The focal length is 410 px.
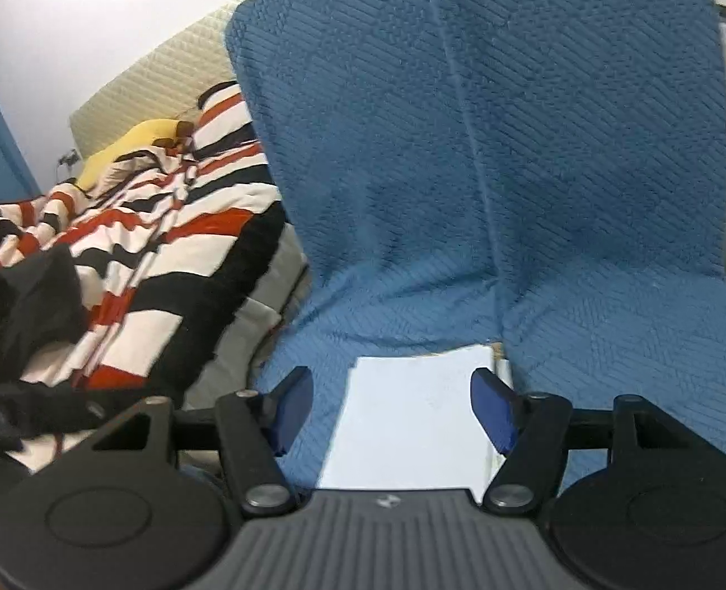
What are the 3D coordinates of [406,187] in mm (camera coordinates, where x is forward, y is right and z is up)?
(603, 64, 158)

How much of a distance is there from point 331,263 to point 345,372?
0.760ft

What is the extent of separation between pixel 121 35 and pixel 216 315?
189.4 centimetres

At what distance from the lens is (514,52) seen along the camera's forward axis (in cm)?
39.5

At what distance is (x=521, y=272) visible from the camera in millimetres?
563

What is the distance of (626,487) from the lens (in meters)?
0.05

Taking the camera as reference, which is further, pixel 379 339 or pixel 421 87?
pixel 379 339

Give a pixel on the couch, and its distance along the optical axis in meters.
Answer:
[496,155], 0.471 meters

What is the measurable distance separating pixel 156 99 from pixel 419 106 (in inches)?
64.48

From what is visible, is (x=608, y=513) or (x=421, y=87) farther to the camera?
(x=421, y=87)

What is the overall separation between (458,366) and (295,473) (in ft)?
0.81

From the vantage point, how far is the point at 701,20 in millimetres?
276

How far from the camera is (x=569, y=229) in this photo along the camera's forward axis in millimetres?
522

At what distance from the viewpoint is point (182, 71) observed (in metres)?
1.50

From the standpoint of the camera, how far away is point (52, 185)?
2427mm

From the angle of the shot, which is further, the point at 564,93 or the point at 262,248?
the point at 262,248

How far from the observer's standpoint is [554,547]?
4.5 cm

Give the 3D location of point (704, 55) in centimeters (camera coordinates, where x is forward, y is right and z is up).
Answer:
(30.0, 39.1, 27.6)
